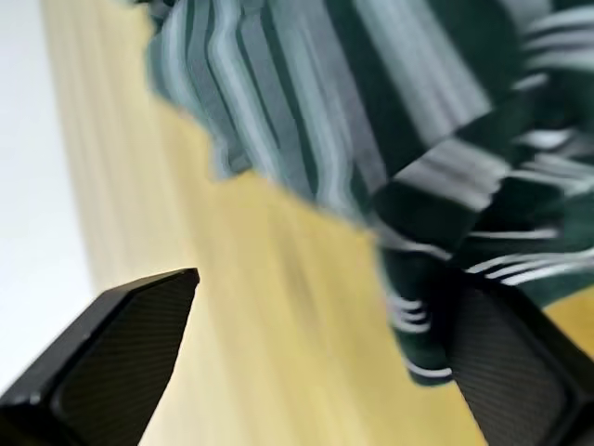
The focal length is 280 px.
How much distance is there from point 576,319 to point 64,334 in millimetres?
148

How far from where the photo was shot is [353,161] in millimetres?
124

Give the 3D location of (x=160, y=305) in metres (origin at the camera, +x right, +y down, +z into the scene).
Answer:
(-0.038, 0.017, 0.075)

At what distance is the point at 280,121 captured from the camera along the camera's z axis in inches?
5.84

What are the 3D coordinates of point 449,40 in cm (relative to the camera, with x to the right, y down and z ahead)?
(4.9, -6.6, 9.2)

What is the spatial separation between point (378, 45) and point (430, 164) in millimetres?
51

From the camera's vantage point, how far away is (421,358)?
0.285 feet

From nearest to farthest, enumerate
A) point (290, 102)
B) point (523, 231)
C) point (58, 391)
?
point (58, 391) → point (523, 231) → point (290, 102)

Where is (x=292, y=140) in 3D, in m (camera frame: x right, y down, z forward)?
(-0.004, -0.053, 0.147)

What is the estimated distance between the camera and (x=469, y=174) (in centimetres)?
8.8

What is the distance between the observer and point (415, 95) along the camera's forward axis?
10.0cm

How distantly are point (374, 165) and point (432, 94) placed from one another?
0.102 ft

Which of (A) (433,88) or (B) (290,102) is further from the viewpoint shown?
(B) (290,102)

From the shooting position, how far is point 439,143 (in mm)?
94

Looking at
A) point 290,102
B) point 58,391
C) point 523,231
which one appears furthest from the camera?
point 290,102

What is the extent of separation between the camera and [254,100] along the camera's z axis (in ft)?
0.509

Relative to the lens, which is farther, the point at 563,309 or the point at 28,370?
the point at 563,309

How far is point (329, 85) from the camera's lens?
0.406 feet

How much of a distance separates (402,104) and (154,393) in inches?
4.72

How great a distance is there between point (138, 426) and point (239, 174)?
0.158 m

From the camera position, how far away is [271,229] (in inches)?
7.29

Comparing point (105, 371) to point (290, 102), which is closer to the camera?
point (105, 371)
